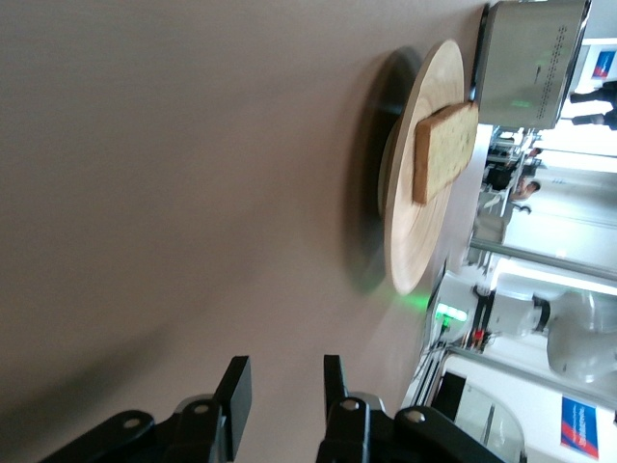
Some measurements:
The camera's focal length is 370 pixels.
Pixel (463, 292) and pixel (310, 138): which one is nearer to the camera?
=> pixel (310, 138)
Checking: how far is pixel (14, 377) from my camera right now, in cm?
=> 13.1 cm
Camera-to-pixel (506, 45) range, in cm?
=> 74.0 cm
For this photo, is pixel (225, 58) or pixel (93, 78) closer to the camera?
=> pixel (93, 78)
